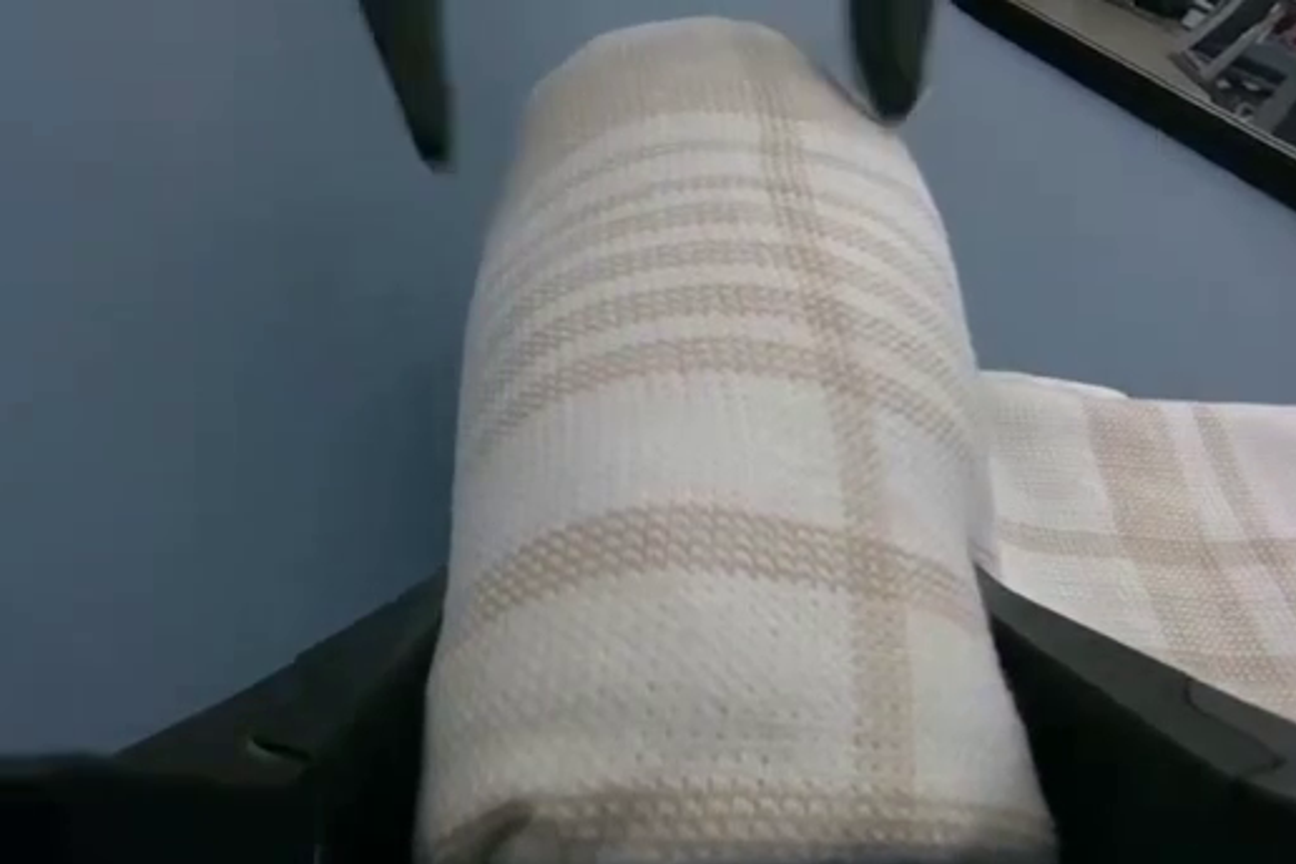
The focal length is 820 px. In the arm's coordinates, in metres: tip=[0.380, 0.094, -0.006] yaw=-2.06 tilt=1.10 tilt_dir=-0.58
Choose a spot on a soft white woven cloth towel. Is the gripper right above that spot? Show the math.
Soft white woven cloth towel: at (727, 727)
Where the gripper would land: (717, 597)
Gap right in the image ≈ -0.009 m
Gap up in the image ≈ -0.031 m
Image right, in the arm's axes = (cos(yaw), sin(yaw)) = (cos(-2.06), sin(-2.06)) = (-0.470, -0.883)
Image up, in the arm's axes = (-sin(yaw), cos(yaw)) = (0.883, -0.470)
Move = gap right × image right + gap up × image up = -0.009 × (-0.470, -0.883) + (-0.031) × (0.883, -0.470) = (-0.023, 0.023) m
New position = tip + move = (0.380, 0.094) + (-0.023, 0.023) = (0.357, 0.117) m
Distance to move = √((-0.023)² + 0.023²) = 0.033 m
Lined up (within 0.02 m)? 0.033 ≥ 0.02, so no
